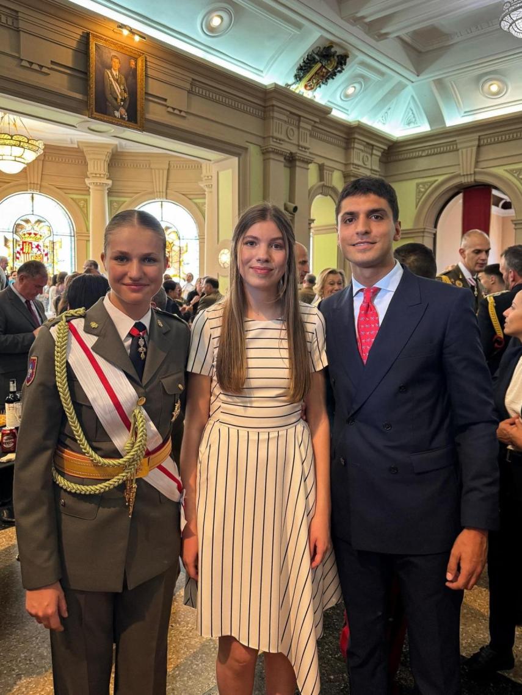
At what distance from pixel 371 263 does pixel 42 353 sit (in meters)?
0.96

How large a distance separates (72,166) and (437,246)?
9.09 meters

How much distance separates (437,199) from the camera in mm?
10641

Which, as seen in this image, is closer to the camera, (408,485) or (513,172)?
(408,485)

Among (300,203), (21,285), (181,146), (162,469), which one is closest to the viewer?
(162,469)

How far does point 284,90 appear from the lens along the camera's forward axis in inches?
323

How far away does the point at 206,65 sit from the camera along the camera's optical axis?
23.7ft

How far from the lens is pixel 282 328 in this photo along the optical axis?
5.01ft

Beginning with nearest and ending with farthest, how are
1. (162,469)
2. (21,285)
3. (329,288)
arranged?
(162,469)
(21,285)
(329,288)

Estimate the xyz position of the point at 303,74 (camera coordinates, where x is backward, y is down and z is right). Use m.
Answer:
(-8.35, -4.57, 0.70)

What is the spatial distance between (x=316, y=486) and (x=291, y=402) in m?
0.28

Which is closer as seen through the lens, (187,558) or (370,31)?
(187,558)

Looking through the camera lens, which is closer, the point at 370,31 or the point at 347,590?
the point at 347,590

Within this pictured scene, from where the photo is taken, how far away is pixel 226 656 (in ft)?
4.95

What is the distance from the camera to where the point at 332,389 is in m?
1.64

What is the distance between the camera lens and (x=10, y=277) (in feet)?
34.5

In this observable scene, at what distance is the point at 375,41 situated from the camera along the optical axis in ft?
27.7

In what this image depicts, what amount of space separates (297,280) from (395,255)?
1331 mm

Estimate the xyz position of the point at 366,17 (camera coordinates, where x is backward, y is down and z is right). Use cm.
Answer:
(-775, -511, 163)

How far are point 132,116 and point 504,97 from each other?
23.7 feet

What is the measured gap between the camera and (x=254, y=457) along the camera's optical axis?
57.1 inches

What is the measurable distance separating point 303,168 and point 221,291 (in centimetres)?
269

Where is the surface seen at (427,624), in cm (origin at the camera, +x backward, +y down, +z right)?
(-142, 79, 47)
